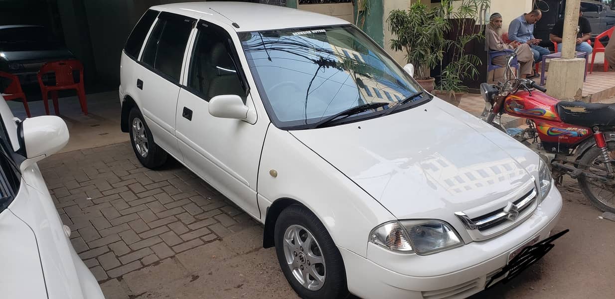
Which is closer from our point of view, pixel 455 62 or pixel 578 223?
pixel 578 223

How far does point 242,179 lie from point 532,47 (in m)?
8.15

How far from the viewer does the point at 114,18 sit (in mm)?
10148

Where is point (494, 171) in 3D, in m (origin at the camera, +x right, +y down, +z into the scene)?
(1.15, 0.14, 3.04)

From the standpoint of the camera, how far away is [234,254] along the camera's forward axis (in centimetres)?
376

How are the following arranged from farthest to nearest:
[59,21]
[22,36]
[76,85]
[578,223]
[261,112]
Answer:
[59,21] → [22,36] → [76,85] → [578,223] → [261,112]

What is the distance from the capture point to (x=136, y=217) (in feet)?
14.3

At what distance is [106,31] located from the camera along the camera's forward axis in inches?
424

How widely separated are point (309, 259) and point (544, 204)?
1.57 metres

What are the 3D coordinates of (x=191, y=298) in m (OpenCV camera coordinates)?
(-0.77, 0.98, 3.27)

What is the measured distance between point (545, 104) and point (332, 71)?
2100mm

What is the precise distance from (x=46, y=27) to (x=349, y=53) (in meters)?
11.0

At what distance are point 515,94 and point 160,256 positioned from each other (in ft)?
11.5

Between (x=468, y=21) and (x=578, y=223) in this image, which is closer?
(x=578, y=223)

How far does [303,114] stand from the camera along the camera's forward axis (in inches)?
133

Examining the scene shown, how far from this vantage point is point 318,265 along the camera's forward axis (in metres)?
3.05

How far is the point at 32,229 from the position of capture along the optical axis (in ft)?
6.38

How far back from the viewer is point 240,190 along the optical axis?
360 centimetres

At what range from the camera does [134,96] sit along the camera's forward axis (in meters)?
5.09

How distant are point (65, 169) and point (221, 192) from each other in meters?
2.56

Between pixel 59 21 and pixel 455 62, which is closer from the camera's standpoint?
pixel 455 62

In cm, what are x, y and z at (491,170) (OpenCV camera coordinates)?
(112, 13, 304)

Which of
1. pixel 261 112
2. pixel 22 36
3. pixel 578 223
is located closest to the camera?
pixel 261 112
